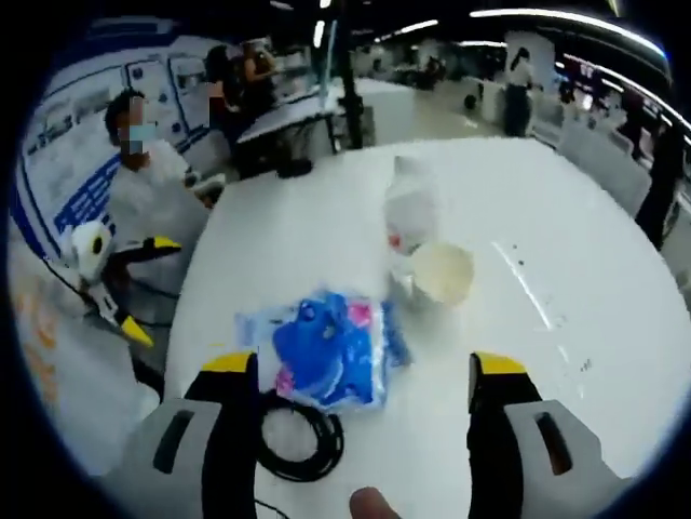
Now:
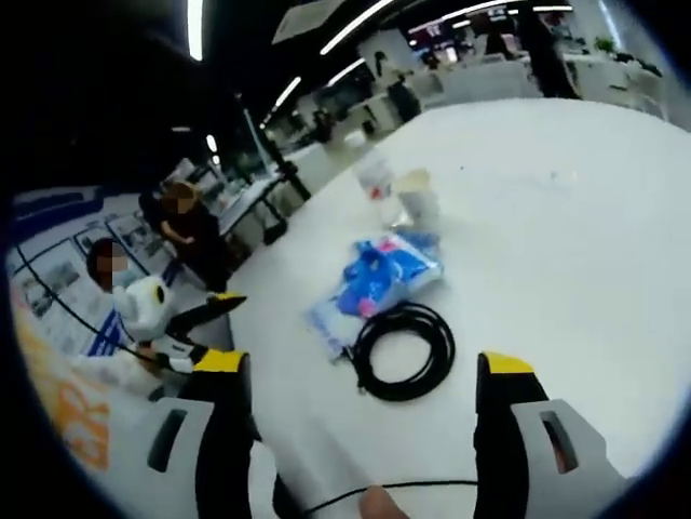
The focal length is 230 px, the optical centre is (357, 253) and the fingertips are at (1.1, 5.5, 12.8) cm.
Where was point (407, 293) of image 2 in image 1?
[324, 407]
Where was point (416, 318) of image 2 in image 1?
[322, 419]
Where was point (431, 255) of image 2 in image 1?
[387, 374]
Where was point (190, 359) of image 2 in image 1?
[114, 320]
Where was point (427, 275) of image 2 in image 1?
[358, 405]
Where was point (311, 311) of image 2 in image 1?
[248, 320]
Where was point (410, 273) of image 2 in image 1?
[348, 382]
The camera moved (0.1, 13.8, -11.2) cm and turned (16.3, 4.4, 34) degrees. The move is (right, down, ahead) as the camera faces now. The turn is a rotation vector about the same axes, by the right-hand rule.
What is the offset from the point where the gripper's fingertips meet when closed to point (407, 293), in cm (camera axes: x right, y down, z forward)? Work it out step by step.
Same point in image 1: (324, 407)
Lens distortion: too large to triangulate
Estimated depth ≈ 24.7 cm
Right of the camera ≈ 5.6 cm
Down from the camera ≈ 4.5 cm
From the fingertips = (right, down, depth) − fingertips = (5.6, 4.5, 24.7) − (1.1, 5.5, 12.8) = (4.5, -1.0, 11.9) cm
Between the fingers? no
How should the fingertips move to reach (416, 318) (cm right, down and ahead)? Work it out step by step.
Same point in image 1: (322, 419)
Lens distortion: too large to triangulate
Estimated depth ≈ 24.1 cm
Right of the camera ≈ 6.5 cm
Down from the camera ≈ 7.2 cm
From the fingertips = (right, down, depth) − fingertips = (6.5, 7.2, 24.1) − (1.1, 5.5, 12.8) = (5.4, 1.7, 11.3) cm
Between the fingers? no
